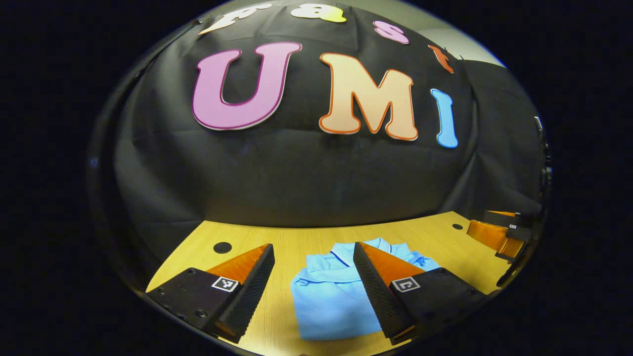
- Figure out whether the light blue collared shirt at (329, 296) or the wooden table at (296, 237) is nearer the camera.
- The light blue collared shirt
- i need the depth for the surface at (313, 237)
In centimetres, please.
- 41.4 cm
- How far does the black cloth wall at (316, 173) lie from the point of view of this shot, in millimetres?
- 394 mm
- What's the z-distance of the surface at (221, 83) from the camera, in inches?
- 11.1 in
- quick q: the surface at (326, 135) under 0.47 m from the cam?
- Yes
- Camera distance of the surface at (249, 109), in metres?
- 0.315 m
